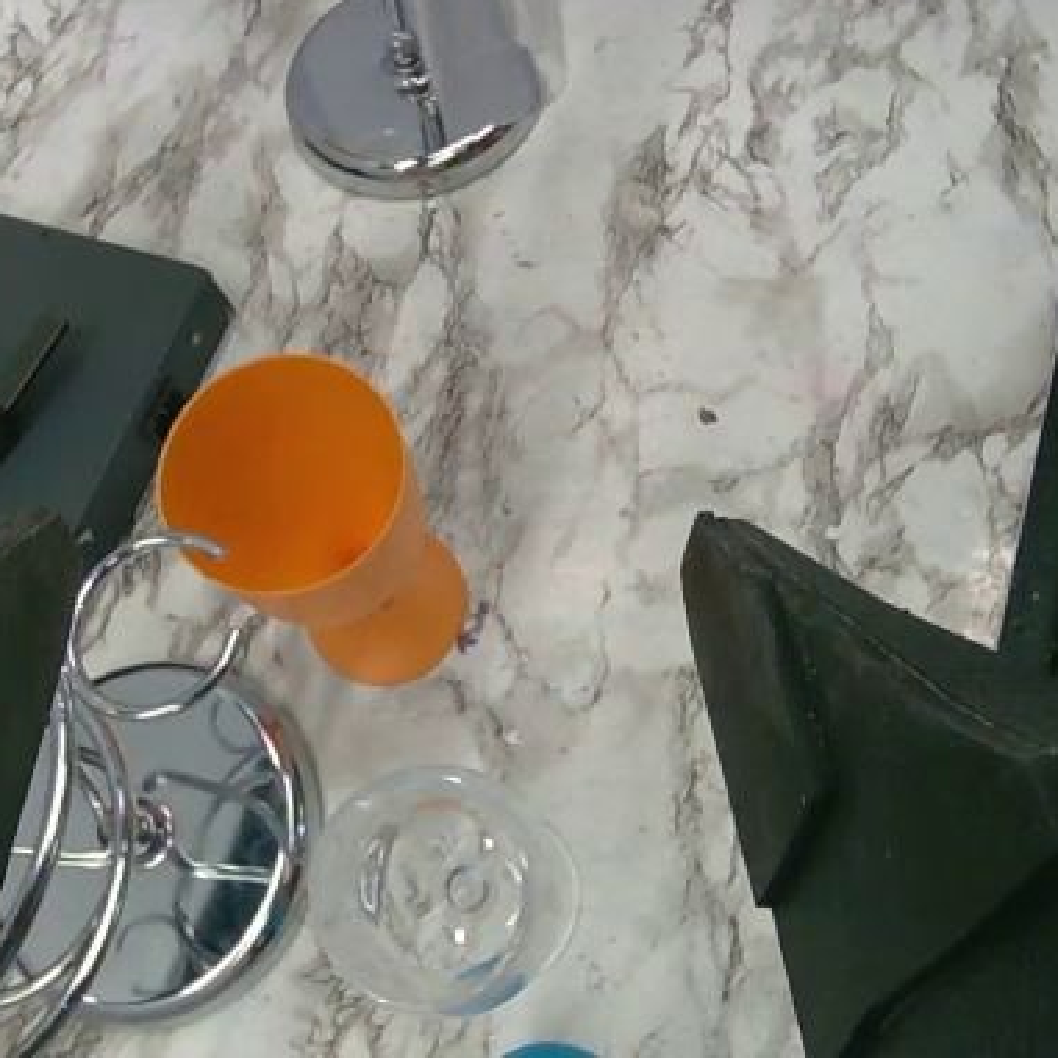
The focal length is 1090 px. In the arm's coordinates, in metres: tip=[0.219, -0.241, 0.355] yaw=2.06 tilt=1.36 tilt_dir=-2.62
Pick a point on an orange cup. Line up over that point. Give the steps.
Orange cup: pixel (290, 467)
Going straight down, the gripper lands at: (563, 831)
Gap right in the image ≈ -0.087 m
Gap up in the image ≈ 0.119 m
Image right, in the arm's axes = (cos(yaw), sin(yaw)) = (cos(2.06), sin(2.06)) = (-0.470, 0.883)
Image up, in the arm's axes = (-sin(yaw), cos(yaw)) = (-0.883, -0.470)
Move = gap right · image right + gap up · image up = -0.087 · (-0.470, 0.883) + 0.119 · (-0.883, -0.470) = (-0.064, -0.133) m
New position = tip + move = (0.219, -0.241) + (-0.064, -0.133) = (0.155, -0.374) m
Distance to move = √((-0.064)² + (-0.133)²) = 0.148 m
Lined up to begin with (within 0.02 m)? 0.148 ≥ 0.02, so no
